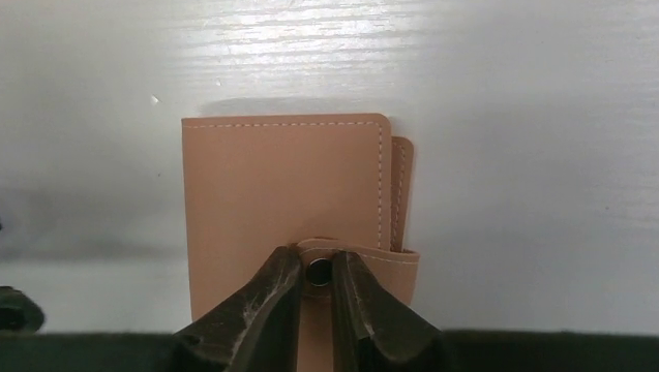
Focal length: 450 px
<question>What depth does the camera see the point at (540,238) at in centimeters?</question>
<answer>15.7 cm</answer>
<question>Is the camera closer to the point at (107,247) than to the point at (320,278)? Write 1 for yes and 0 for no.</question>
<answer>0</answer>
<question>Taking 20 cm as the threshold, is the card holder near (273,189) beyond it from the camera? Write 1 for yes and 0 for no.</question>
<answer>0</answer>
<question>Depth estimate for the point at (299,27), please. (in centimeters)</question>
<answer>15.7 cm</answer>
